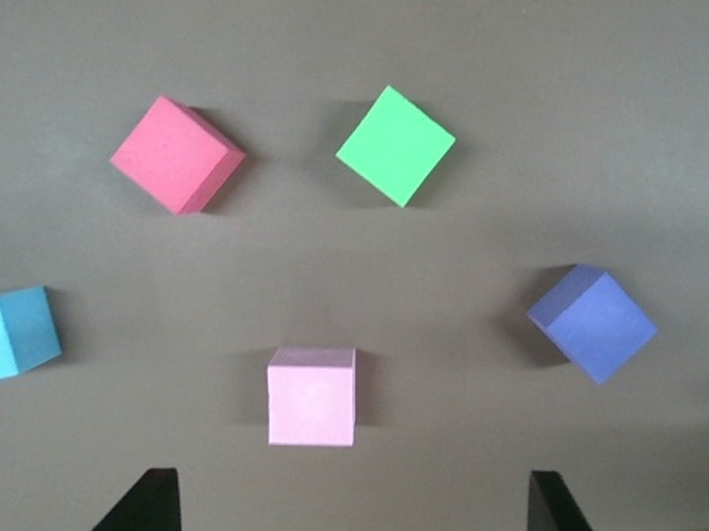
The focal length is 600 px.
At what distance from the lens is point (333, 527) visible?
1.681 ft

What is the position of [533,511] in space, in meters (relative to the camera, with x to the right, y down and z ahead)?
(0.043, 0.059, 0.138)

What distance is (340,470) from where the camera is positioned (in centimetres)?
50.6

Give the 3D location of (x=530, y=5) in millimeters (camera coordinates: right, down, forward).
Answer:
(137, -202, 455)

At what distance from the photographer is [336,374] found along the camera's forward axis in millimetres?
435

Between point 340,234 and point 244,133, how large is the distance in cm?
10.9

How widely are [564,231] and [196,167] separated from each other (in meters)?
0.288

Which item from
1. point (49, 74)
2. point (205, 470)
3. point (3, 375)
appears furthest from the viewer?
point (205, 470)

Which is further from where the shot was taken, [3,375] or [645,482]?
[645,482]

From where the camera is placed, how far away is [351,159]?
0.413 metres

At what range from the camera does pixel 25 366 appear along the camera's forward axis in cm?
45.2

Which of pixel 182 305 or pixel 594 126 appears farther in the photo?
pixel 182 305

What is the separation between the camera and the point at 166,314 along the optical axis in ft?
1.626

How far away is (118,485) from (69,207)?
23.9 cm

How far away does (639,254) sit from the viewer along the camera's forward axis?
1.554ft

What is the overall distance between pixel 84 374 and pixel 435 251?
12.14 inches

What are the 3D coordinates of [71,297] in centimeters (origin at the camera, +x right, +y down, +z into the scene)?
(-23.1, 2.6, 49.7)

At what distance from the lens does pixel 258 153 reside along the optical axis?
47.7 cm

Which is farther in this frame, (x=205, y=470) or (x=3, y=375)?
(x=205, y=470)

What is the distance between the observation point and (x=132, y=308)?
19.52 inches

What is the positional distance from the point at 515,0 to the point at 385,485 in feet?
1.345

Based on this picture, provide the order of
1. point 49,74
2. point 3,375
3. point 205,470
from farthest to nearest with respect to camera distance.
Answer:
point 205,470
point 49,74
point 3,375

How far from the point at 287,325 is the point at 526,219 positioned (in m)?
0.213
